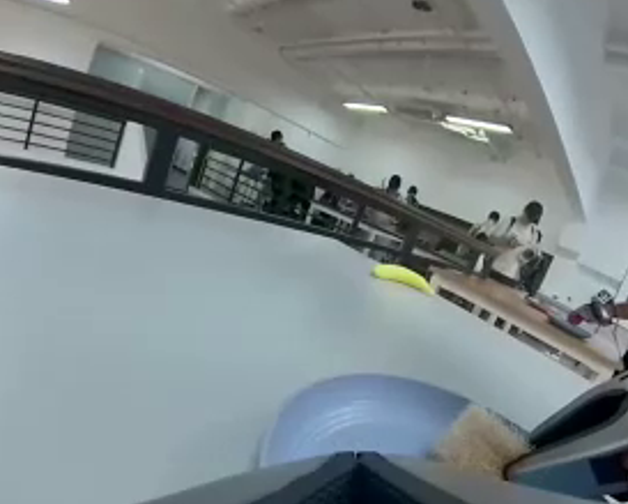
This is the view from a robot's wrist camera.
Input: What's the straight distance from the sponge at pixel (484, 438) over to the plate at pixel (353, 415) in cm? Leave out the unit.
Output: 9.6
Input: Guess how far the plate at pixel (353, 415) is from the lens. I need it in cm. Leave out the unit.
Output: 24.0
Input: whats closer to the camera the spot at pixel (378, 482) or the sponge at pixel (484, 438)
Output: spot at pixel (378, 482)
